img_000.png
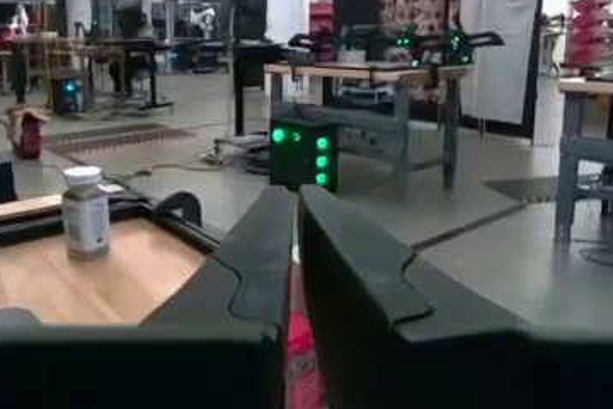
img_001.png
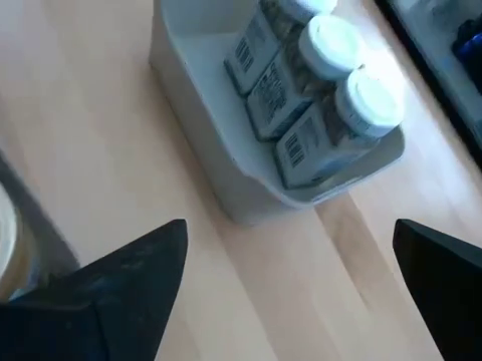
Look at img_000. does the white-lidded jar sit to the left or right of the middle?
Left.
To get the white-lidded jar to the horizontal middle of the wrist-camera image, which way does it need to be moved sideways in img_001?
Left.
